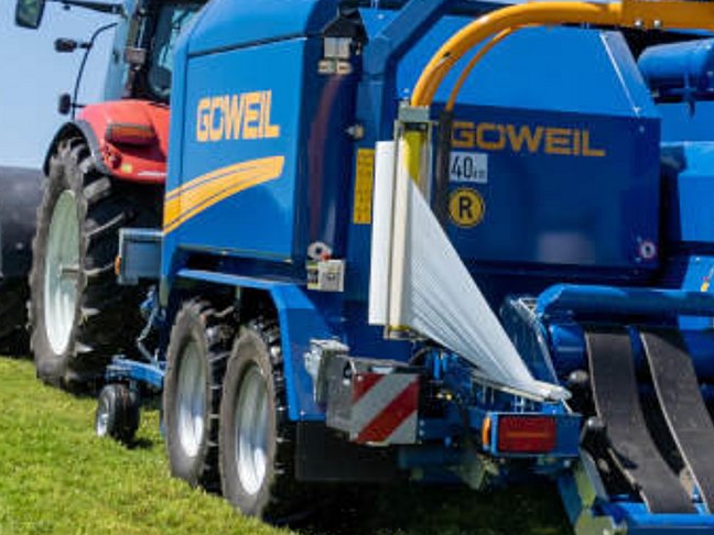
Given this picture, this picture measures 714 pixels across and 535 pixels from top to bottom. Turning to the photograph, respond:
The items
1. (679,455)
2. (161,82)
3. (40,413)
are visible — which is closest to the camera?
(679,455)

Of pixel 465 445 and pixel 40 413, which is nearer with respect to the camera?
pixel 465 445

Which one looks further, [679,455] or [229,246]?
[229,246]

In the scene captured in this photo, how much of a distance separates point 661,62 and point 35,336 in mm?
5578

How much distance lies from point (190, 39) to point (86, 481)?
267 centimetres

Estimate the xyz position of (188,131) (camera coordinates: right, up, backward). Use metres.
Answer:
(-0.92, 0.75, -9.93)

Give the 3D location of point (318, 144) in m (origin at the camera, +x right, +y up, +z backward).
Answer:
(-0.17, 0.55, -8.01)

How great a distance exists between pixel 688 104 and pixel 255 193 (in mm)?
2277

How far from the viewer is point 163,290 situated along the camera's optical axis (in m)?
10.1

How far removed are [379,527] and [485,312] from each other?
149cm

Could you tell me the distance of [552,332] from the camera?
7.64 metres

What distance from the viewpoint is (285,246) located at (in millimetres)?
8109

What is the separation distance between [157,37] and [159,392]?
2.87 m

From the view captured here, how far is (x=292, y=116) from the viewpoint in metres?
8.06

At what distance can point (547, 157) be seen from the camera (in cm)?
830

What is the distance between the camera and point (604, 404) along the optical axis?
733 cm

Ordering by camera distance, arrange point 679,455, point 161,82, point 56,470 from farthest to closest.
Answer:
point 161,82 → point 56,470 → point 679,455

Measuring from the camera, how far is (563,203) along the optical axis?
27.3 feet

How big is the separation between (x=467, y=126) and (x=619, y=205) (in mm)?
865

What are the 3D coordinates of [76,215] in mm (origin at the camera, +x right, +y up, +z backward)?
(-1875, 354, -12235)

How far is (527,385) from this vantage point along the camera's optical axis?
695cm

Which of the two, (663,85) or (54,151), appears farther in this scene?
(54,151)

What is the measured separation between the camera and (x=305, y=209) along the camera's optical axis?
8.02 m
